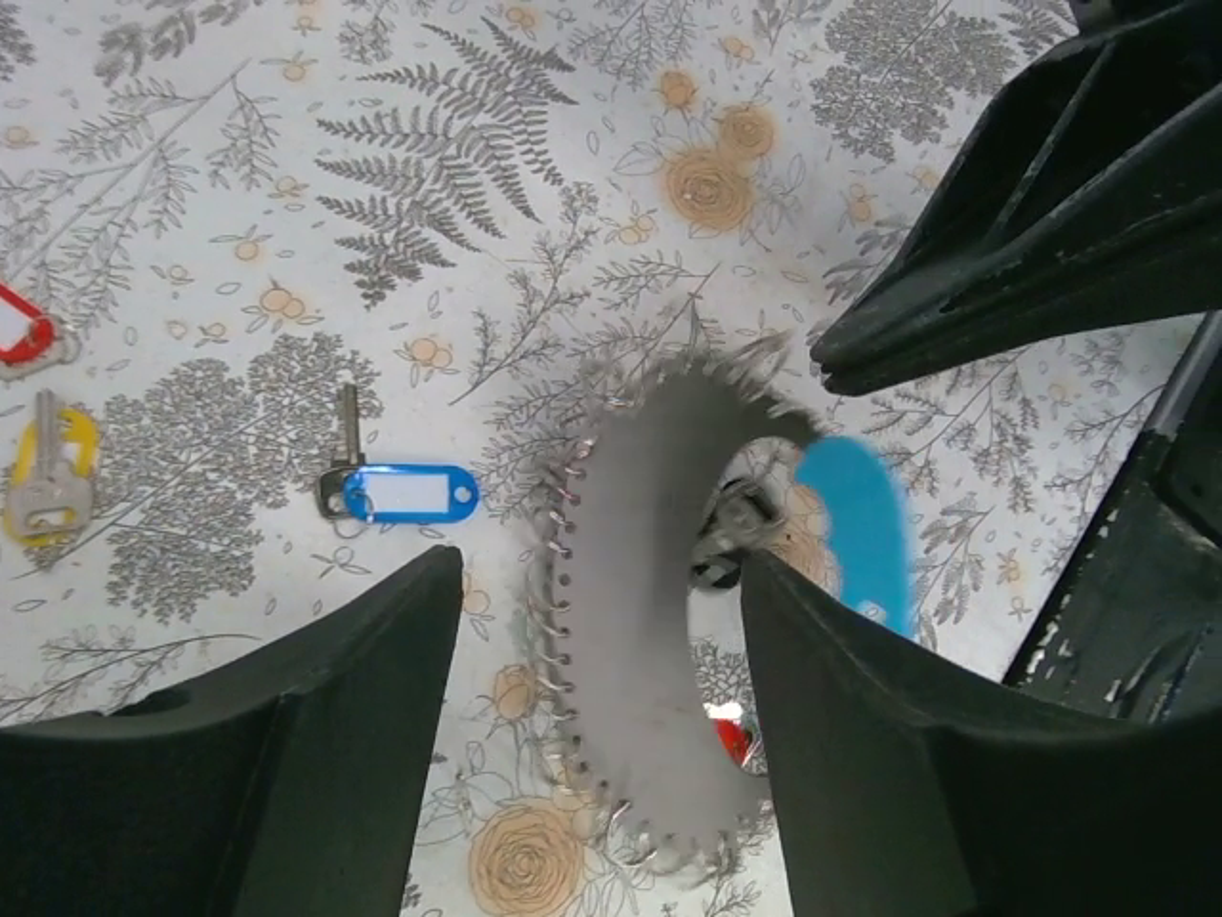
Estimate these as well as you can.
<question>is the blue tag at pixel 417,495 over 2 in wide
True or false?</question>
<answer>false</answer>
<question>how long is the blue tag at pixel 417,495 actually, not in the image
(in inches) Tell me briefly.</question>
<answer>I make the blue tag at pixel 417,495 about 1.9 in.</answer>
